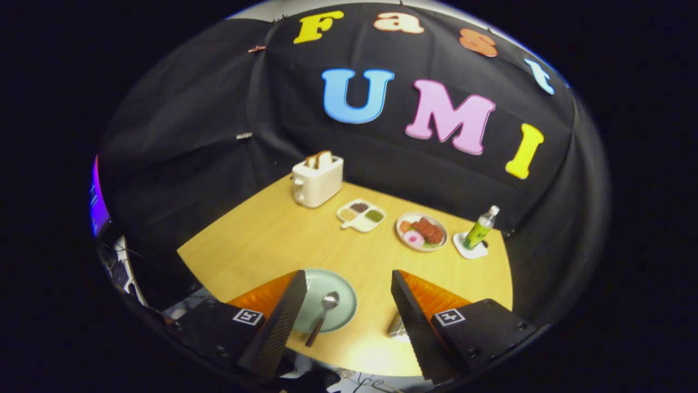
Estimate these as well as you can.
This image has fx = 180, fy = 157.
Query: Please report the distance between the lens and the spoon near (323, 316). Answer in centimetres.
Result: about 33.4 cm
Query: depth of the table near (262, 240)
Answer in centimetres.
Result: about 53.2 cm
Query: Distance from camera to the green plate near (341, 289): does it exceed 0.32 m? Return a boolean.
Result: true
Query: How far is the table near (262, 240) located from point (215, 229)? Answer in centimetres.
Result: about 22.0 cm
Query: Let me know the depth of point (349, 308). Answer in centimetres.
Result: about 36.3 cm
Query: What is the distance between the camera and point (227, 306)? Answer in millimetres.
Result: about 64 mm
